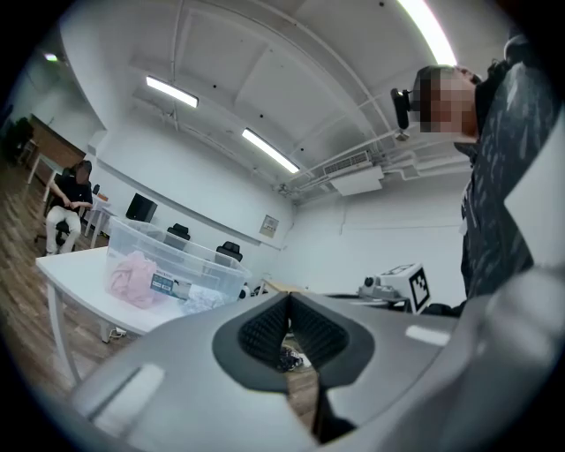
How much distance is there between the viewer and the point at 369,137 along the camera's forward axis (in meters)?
1.718

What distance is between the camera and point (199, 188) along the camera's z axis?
2705 mm

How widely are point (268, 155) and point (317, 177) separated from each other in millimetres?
1249

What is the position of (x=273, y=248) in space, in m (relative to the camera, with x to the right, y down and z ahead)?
(-0.340, 0.666, 3.744)

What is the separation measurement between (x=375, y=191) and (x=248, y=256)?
328.7 cm

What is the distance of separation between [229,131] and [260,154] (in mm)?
896

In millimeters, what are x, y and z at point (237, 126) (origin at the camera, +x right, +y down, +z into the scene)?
(-993, -2034, 2297)

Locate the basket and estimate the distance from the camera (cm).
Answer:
(168, 270), 37.4 cm

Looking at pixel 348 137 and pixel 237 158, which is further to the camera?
pixel 237 158

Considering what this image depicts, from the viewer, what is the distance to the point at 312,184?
10.034 feet

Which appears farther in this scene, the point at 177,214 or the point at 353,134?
the point at 177,214

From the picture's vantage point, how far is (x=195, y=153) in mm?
2608

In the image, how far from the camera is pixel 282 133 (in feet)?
7.704

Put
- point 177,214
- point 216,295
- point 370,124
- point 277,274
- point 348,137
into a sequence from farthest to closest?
point 277,274 > point 177,214 > point 348,137 > point 370,124 > point 216,295

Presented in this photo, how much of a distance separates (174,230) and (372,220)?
3903 millimetres

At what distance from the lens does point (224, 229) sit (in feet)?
10.075

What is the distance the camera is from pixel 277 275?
3391 mm

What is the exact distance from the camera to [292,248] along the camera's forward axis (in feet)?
11.349
